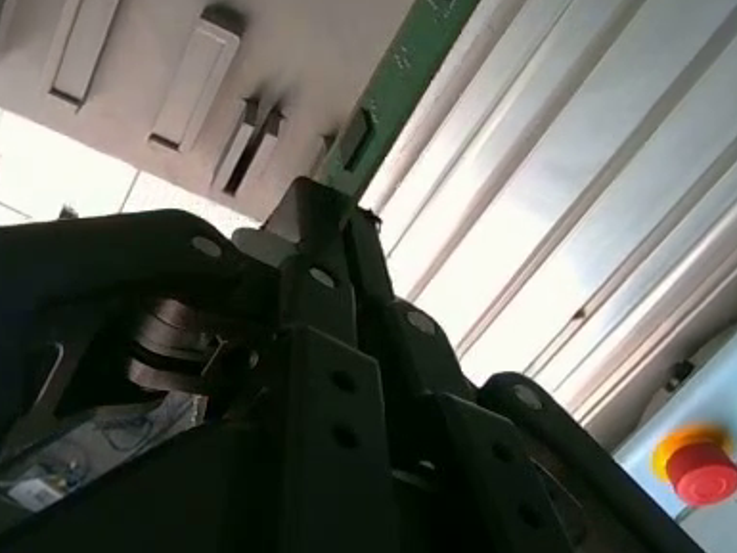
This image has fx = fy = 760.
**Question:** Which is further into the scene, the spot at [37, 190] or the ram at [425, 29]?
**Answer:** The spot at [37, 190]

